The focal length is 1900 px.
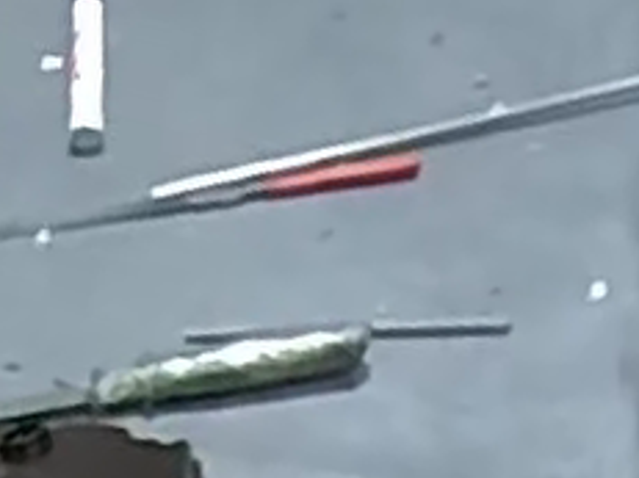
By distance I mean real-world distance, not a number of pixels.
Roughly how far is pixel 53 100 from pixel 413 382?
0.231m

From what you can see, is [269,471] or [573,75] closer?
[269,471]

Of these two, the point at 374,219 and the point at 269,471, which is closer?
the point at 269,471

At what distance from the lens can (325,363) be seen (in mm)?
698

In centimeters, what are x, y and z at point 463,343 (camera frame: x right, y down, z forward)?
(5.3, 3.9, 71.4)

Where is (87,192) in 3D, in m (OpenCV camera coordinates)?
(-0.097, -0.020, 0.788)

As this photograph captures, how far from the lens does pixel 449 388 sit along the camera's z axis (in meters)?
0.699

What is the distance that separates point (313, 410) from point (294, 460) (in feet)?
0.087

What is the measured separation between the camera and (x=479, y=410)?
690 millimetres

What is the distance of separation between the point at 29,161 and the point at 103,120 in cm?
3.7

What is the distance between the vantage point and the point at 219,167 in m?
0.797

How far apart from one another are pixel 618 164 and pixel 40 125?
0.246 metres

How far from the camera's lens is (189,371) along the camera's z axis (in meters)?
0.689

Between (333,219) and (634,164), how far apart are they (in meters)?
0.129

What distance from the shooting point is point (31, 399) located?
69.5 cm

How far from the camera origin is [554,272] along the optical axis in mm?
742

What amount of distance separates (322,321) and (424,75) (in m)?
0.175

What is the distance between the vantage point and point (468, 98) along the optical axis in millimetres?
837

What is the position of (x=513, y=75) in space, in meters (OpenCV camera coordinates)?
(0.085, -0.072, 0.847)

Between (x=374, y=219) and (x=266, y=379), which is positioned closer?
(x=266, y=379)

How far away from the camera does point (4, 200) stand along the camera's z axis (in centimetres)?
78.9
